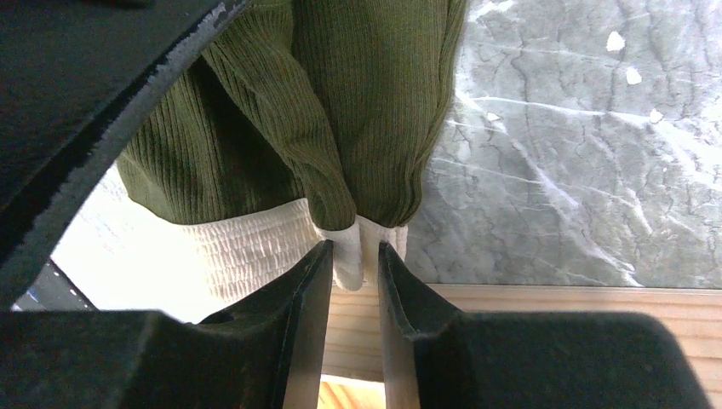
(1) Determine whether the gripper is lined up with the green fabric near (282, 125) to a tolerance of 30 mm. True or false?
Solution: false
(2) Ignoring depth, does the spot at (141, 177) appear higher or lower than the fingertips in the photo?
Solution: higher
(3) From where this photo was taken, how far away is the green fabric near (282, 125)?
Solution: approx. 116 mm
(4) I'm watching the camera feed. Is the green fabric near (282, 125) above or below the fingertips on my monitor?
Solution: above
